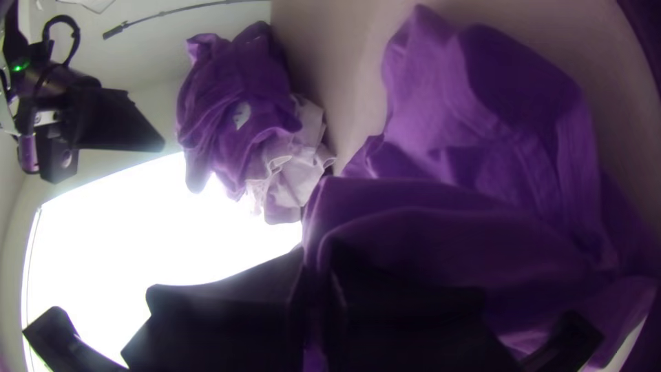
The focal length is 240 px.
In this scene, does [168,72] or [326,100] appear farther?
[168,72]

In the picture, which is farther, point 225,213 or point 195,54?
point 225,213

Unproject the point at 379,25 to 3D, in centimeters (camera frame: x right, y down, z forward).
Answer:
(5.9, -14.9, 17.1)

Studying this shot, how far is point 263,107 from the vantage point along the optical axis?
267mm

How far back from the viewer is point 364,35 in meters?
0.19

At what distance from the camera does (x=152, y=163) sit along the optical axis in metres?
0.80

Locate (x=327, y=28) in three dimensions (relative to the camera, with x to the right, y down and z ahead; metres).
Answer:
(0.017, -0.198, 0.241)

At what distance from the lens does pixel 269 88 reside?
0.932 feet

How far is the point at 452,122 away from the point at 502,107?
35 millimetres

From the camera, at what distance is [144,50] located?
108.6 cm

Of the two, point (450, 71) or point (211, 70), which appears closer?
point (450, 71)

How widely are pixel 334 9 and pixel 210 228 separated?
25.05 inches

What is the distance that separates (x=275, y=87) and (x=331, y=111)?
0.08 m

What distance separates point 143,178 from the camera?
0.75 meters

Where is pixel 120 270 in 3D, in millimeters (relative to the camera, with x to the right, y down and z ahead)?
(-576, 238, 505)

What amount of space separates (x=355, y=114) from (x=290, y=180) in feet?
0.52

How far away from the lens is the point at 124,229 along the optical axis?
59.7 cm

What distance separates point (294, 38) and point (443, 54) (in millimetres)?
292

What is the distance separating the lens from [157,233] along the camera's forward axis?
2.013 feet

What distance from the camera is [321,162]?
12.47 inches

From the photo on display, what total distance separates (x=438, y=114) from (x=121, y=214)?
0.91 m

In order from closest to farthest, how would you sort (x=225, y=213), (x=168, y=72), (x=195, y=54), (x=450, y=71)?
(x=450, y=71) < (x=195, y=54) < (x=225, y=213) < (x=168, y=72)

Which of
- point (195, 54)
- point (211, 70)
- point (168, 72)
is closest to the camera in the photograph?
point (211, 70)
